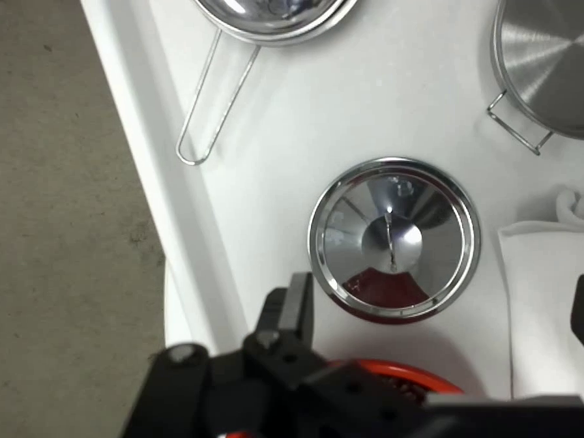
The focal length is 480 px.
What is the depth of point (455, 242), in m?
0.275
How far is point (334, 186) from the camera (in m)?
0.276
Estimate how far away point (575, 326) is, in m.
0.161
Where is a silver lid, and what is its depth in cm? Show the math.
Location: (392, 233)
Endpoints: (318, 202), (469, 278)
Apparent span = √((469 − 318)² + (278 − 202)²) = 169 px
Real span ≈ 9.8 cm
Distance from the camera = focal length × real span ÷ apparent span = 480 × 9.8 ÷ 169 = 27.8 cm
